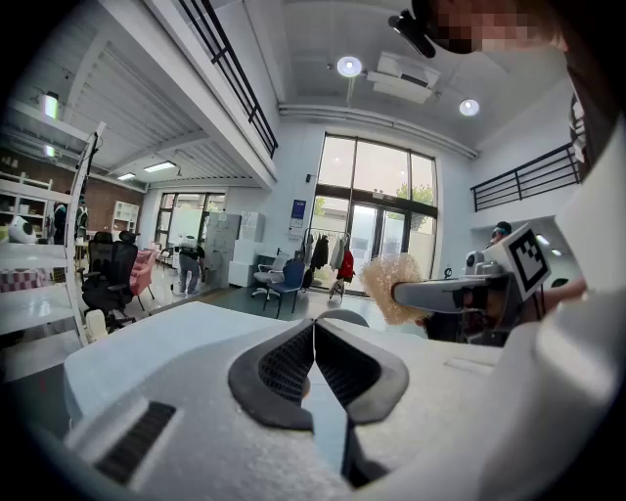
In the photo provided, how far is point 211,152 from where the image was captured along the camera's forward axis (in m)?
2.285

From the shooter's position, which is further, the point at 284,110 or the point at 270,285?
the point at 284,110

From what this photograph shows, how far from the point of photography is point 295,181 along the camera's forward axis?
3608 mm

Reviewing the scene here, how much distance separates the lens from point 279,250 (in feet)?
11.453

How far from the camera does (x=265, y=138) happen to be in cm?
306.2

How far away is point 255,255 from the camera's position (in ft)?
10.456

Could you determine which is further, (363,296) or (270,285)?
(363,296)

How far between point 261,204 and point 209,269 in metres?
2.041

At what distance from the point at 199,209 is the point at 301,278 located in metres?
4.185

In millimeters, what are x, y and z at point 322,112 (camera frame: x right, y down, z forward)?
(254, -3844, 3344)

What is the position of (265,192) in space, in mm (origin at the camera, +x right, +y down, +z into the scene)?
(-1247, -1410, 3618)

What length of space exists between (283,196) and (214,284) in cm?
274.2

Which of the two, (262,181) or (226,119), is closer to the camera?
(226,119)

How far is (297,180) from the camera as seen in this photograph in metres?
3.607

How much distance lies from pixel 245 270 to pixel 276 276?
2.853ft

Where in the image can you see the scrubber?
(389, 287)

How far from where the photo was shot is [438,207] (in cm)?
355.8

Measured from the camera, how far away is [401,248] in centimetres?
364.5
